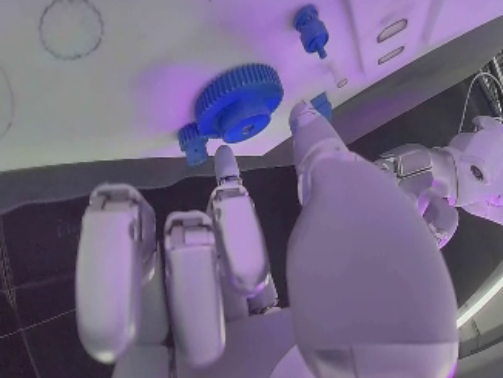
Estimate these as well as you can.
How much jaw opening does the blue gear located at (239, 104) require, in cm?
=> 5.4
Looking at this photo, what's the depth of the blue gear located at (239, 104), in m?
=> 0.115
